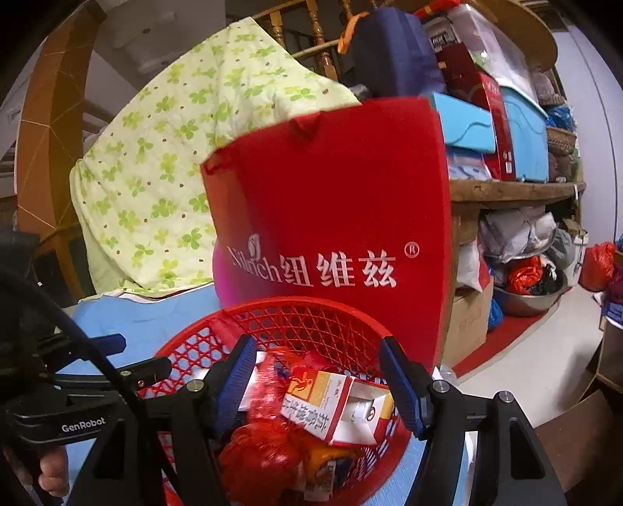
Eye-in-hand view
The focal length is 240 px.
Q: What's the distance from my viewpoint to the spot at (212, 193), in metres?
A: 0.301
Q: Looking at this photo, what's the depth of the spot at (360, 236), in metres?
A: 0.212
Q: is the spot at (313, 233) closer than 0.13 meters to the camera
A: No
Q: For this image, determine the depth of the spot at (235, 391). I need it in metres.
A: 0.094
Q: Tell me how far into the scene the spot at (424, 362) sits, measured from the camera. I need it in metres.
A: 0.252
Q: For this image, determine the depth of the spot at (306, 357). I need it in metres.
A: 0.243
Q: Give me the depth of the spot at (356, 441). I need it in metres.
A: 0.129
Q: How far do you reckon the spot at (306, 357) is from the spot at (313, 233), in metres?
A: 0.128
